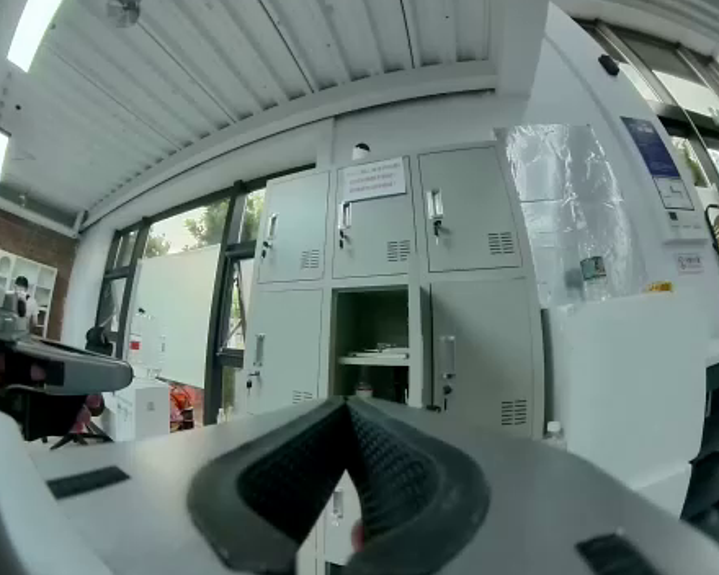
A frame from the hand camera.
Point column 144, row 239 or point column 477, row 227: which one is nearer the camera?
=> point column 477, row 227
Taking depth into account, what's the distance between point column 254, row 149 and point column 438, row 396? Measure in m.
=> ~1.93 m
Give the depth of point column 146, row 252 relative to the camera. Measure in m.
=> ~2.23 m
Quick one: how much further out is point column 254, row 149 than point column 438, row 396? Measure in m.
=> ~1.02 m
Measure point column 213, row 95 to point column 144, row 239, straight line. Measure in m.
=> ~1.97 m
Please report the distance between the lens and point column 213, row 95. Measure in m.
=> ~1.29 m
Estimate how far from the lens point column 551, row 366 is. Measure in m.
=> ~0.52 m
